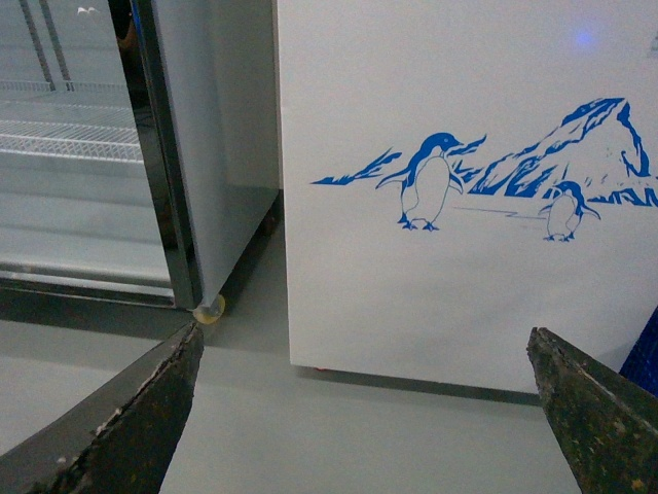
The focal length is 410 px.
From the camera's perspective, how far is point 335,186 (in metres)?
0.486

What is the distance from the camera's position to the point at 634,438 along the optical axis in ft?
0.228

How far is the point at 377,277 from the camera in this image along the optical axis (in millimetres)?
538

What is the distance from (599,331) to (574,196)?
0.196 m

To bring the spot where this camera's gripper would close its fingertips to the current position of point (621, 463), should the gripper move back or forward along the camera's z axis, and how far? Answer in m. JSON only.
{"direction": "back", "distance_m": 0.029}

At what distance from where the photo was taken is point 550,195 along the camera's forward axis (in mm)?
455

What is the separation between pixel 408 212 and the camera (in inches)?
19.28

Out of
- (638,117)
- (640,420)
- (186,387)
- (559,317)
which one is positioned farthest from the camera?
(559,317)

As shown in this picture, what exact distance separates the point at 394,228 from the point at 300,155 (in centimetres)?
14.3

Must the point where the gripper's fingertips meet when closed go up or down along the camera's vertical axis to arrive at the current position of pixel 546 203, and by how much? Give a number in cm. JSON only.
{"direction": "up", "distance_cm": 7.8}

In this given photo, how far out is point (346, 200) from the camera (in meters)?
0.493

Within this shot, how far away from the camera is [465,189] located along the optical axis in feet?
1.531

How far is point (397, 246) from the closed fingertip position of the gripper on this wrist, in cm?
42.1

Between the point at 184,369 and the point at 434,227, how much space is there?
44.0 cm

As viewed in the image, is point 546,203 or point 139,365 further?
point 546,203

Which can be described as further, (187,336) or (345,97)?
(345,97)

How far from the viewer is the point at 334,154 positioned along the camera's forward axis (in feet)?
1.531

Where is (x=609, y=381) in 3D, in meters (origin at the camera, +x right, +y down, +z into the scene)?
(0.054, 0.024, 0.078)

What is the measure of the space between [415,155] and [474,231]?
0.118 m

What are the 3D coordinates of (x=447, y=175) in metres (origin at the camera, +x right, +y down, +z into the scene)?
(0.134, -0.087, 0.461)

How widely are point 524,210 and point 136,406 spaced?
0.479 m

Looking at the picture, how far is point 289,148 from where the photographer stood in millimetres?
468

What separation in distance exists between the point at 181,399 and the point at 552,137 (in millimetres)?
455

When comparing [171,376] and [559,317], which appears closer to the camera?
[171,376]

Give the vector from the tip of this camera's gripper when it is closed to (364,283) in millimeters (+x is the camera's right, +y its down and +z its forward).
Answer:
(38, 19, 442)

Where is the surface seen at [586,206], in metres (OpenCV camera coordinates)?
(0.288, -0.052, 0.455)

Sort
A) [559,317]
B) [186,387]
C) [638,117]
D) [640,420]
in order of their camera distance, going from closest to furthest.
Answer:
[640,420] → [186,387] → [638,117] → [559,317]
